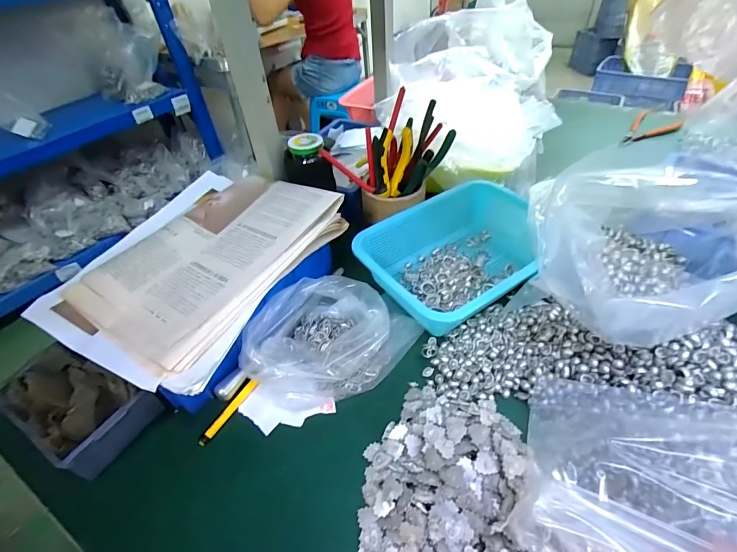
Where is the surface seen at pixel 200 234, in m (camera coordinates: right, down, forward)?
(-0.206, -0.051, 0.461)

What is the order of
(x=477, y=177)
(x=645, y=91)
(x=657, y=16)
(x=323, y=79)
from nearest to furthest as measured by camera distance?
1. (x=657, y=16)
2. (x=477, y=177)
3. (x=323, y=79)
4. (x=645, y=91)

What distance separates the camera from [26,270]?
5.768 ft

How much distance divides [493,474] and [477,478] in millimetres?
15

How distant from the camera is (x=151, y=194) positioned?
1712 millimetres

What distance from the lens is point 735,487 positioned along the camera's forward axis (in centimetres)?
29.6

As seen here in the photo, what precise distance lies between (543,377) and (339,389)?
22.5 cm

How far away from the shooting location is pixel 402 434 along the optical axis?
37.5 cm

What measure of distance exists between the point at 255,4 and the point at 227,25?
118.9 cm

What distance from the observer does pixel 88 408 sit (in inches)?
15.44

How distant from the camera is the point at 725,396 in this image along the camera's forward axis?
334mm

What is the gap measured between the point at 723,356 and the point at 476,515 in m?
0.27

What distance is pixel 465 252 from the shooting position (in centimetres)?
57.1

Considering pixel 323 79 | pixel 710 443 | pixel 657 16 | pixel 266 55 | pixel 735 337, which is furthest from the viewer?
pixel 266 55

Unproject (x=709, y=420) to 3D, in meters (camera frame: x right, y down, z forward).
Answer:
(0.297, 0.126, 0.327)

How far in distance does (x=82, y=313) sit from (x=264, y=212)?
22.4cm

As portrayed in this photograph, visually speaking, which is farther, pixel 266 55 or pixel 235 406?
pixel 266 55

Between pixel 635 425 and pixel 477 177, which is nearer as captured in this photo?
pixel 635 425

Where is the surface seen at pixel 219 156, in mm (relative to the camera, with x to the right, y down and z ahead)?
(-718, -576, 1813)

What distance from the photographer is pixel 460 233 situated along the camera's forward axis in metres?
0.60

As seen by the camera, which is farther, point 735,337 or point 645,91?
point 645,91

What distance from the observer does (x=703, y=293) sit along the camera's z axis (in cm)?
37.6

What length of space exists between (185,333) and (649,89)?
9.315 feet
